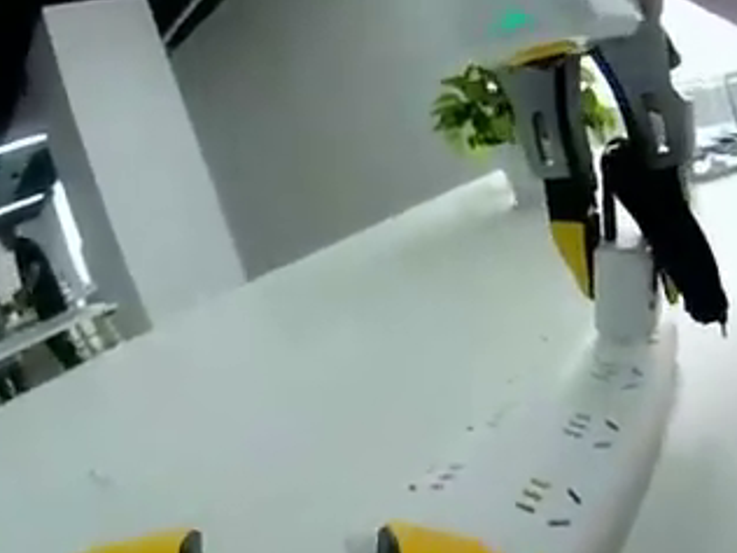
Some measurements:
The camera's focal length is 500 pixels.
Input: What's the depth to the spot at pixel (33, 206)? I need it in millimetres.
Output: 4214 millimetres
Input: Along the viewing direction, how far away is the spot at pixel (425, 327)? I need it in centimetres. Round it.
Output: 45 centimetres
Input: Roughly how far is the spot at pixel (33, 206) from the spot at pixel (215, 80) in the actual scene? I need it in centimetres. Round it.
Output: 253 centimetres
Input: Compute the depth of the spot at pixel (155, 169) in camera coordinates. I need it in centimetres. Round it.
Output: 257 centimetres
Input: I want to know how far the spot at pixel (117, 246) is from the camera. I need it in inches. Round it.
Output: 94 inches
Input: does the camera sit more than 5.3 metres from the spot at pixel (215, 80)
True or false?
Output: false
